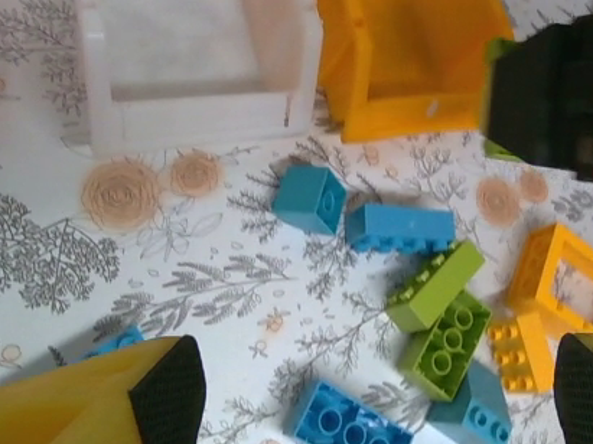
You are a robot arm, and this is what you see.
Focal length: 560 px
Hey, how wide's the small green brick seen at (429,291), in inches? Approximately 1.0 inches
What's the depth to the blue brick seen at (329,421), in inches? Approximately 11.8 inches
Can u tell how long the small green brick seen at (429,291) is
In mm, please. Approximately 68 millimeters
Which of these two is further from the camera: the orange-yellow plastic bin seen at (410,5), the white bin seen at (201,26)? The orange-yellow plastic bin
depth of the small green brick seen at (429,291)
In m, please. Approximately 0.335 meters
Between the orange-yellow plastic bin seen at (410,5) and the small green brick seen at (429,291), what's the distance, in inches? Approximately 9.2 inches
